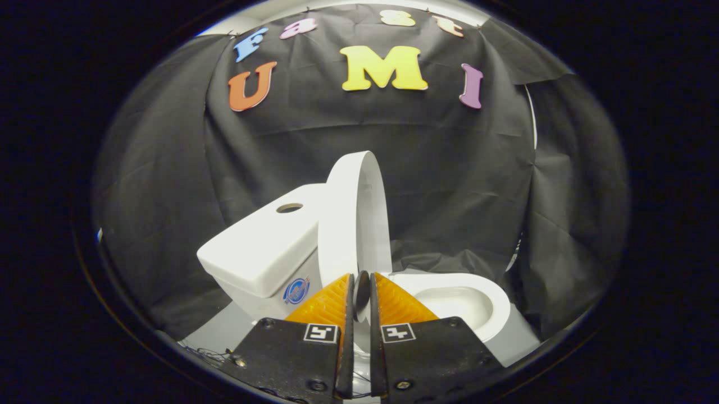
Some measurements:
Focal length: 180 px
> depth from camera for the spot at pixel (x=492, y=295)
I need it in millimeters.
The depth is 373 millimeters.
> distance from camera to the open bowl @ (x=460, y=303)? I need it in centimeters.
I'd estimate 42.1 centimeters.
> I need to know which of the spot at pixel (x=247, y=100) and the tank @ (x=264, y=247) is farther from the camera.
The spot at pixel (x=247, y=100), by depth.
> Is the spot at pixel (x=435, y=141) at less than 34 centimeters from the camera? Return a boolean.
False
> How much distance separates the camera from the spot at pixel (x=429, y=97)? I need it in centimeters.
I'd say 66.5 centimeters.
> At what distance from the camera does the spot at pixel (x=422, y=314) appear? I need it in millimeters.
It's about 80 millimeters away.
